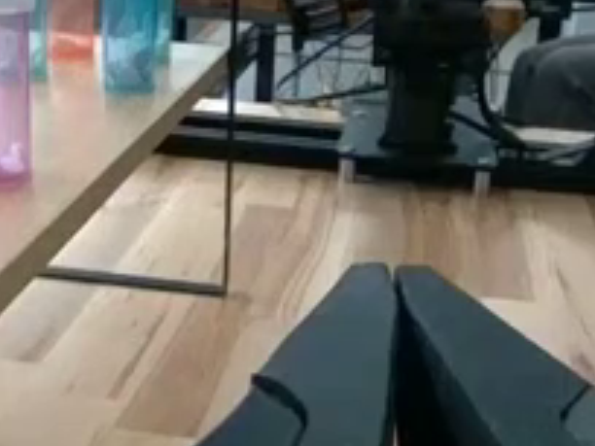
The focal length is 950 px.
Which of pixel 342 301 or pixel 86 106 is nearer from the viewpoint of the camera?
pixel 342 301

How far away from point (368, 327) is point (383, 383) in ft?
0.037

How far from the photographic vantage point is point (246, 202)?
27.59 inches

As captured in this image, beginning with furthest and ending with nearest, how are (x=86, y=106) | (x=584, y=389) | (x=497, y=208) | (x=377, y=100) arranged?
(x=377, y=100) → (x=497, y=208) → (x=86, y=106) → (x=584, y=389)

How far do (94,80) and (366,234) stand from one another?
0.930 ft

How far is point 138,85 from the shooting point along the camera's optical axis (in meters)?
0.401

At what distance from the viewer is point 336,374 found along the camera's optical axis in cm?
7.8

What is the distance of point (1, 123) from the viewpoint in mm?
299

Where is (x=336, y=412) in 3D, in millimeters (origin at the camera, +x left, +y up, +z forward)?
(-3, -14, 71)

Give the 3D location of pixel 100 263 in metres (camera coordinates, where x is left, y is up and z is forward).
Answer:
(0.121, -0.024, 0.593)

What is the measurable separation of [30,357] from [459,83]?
42.6cm

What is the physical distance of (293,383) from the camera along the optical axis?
7.6 cm

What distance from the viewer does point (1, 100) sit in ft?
0.972

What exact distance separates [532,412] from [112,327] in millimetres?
465

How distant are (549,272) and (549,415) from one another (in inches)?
22.23

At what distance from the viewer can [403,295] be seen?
9.6 centimetres

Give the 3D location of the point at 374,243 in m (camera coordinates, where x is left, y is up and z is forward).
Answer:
(-0.053, -0.013, 0.642)

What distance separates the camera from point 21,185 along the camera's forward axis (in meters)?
0.299

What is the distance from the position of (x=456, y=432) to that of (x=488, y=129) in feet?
2.369

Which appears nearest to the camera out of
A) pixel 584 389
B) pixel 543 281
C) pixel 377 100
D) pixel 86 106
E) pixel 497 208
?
pixel 584 389

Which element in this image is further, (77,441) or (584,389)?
(77,441)

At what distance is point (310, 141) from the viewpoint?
79.1 cm
